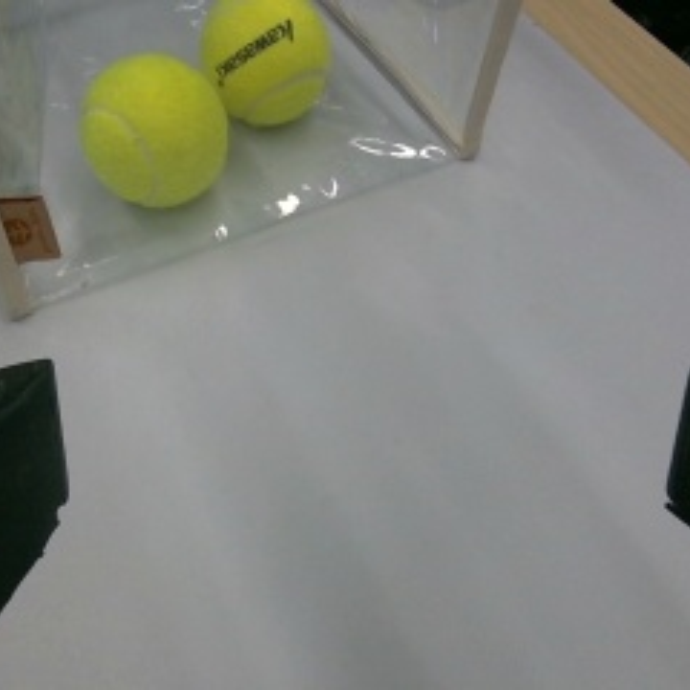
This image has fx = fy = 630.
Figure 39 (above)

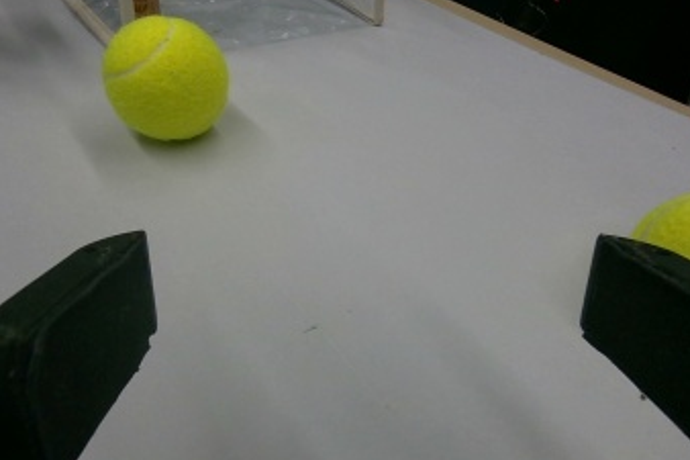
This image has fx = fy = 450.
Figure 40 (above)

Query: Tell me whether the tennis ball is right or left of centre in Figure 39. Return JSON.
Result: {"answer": "left"}
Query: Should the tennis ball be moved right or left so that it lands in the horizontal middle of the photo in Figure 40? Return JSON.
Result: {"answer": "right"}
